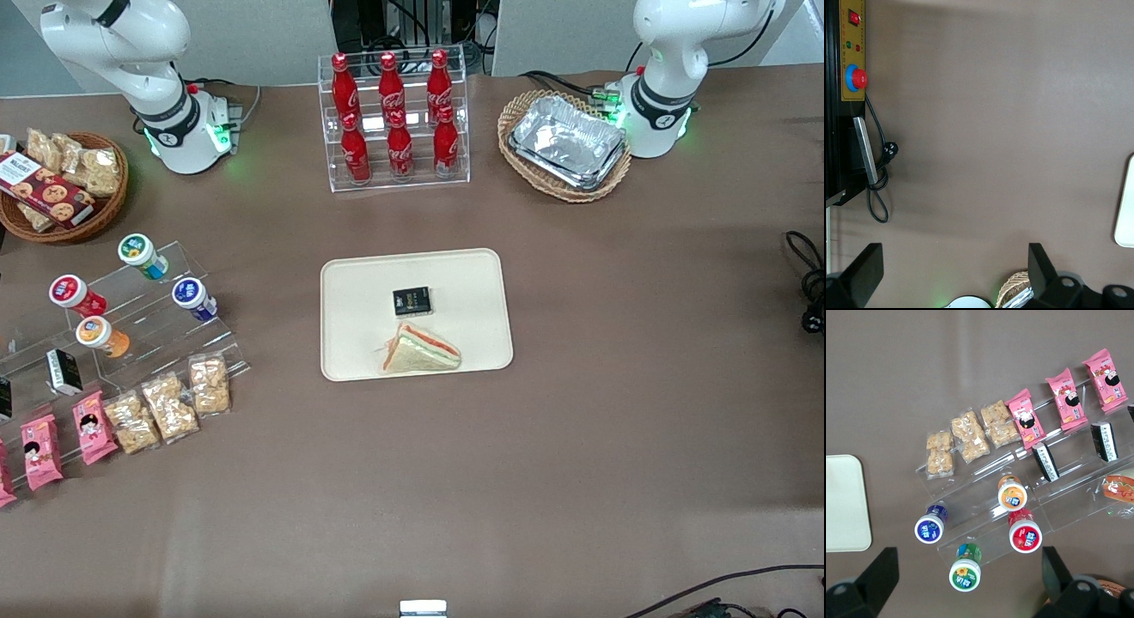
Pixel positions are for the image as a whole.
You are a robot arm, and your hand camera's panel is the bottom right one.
To grasp the green gum at pixel x=965, y=572, the jaws have to slide left.
The z-distance from the camera to the green gum at pixel x=965, y=572 is 0.430 metres.
According to the wrist camera, the green gum at pixel x=965, y=572 sits relative to the claw's center line at 0.170 metres down.
